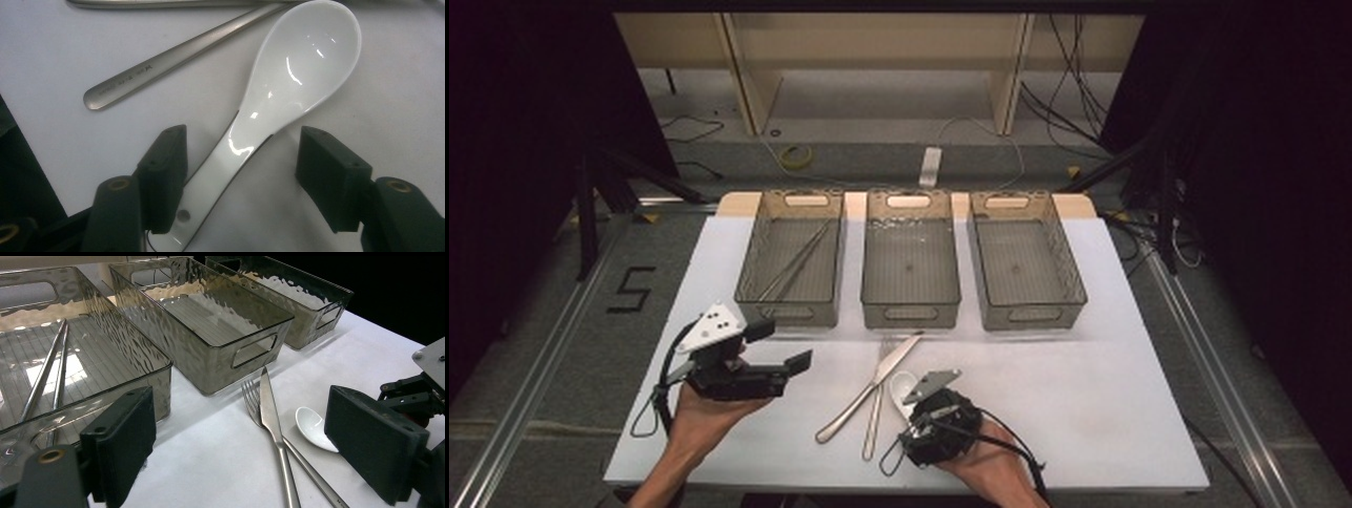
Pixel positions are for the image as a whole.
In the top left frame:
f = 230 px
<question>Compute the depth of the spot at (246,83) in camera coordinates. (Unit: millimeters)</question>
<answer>around 119 millimeters</answer>
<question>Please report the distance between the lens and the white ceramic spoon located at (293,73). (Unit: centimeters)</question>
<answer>around 11.0 centimeters</answer>
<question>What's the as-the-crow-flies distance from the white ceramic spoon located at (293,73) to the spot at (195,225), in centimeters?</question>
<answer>around 8.3 centimeters</answer>
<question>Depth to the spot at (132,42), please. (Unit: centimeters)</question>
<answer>around 12.6 centimeters</answer>
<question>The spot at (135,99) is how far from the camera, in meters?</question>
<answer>around 0.117 meters</answer>
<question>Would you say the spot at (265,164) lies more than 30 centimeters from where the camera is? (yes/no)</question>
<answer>no</answer>
